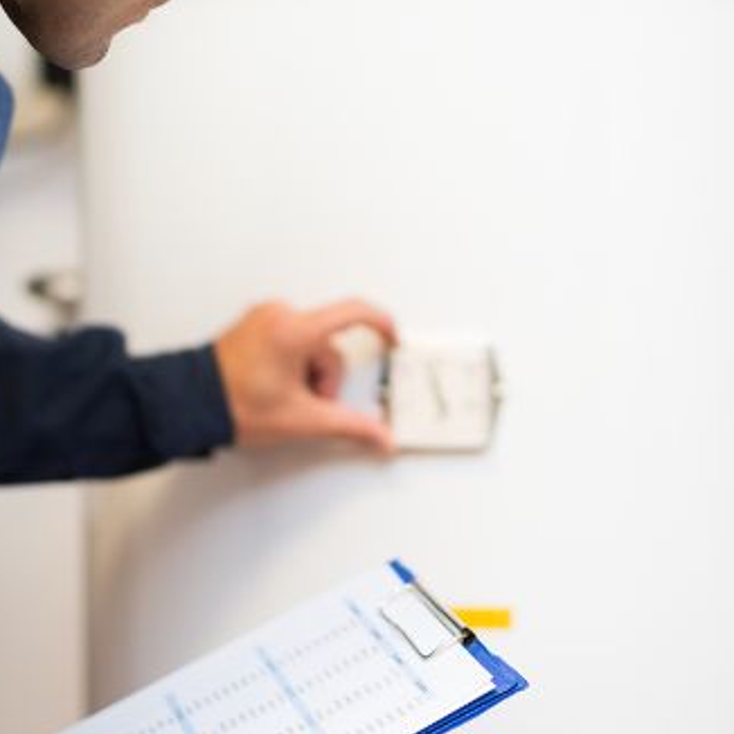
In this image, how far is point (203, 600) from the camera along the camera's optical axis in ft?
3.64

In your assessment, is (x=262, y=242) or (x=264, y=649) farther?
(x=262, y=242)

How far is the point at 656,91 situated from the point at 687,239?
0.30 feet

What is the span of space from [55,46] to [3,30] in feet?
3.14

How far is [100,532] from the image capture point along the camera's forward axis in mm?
1216

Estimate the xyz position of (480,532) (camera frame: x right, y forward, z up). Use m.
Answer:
(0.07, 1.05, -0.10)

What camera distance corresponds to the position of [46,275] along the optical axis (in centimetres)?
167

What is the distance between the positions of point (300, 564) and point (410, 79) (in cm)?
32

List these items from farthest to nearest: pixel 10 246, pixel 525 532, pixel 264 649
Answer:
pixel 10 246 → pixel 525 532 → pixel 264 649

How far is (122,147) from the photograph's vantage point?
43.0 inches

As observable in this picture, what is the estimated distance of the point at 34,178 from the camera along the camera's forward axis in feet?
5.60

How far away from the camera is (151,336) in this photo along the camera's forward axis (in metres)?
1.12

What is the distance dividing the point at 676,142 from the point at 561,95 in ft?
0.25

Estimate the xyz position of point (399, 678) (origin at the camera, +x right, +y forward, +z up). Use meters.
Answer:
(0.02, 0.80, -0.15)

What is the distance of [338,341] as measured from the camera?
105cm

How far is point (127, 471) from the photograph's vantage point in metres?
1.09

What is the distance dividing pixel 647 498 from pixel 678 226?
0.55 feet

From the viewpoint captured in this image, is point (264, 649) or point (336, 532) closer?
point (264, 649)

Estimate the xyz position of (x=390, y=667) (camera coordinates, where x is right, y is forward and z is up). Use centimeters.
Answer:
(1, 82, -14)

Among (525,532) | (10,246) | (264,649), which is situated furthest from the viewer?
(10,246)

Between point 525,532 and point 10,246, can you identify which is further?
point 10,246

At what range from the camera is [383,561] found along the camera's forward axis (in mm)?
1059

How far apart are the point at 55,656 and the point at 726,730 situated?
0.92 meters
